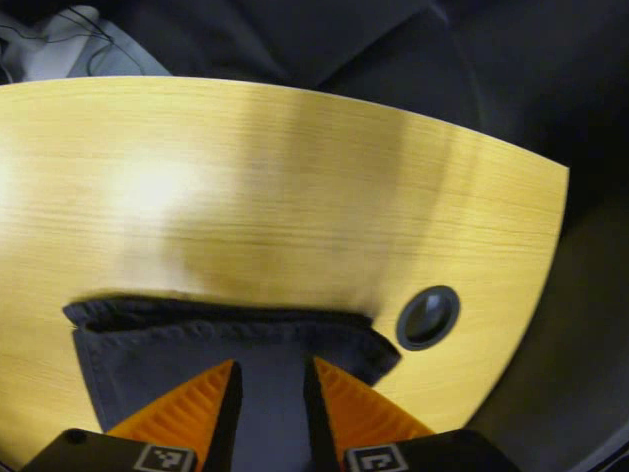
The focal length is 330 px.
**Question:** Could you estimate how far the counter at (204, 170) is from the camera? Answer in inches.
**Answer:** About 6.6 inches from the camera.

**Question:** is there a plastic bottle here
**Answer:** No.

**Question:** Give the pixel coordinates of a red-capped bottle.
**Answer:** I don't see any red-capped bottle in this image.

**Question:** What is the depth value of the point at (479, 157)? Answer in inches.
**Answer:** 8.2 inches from the camera.

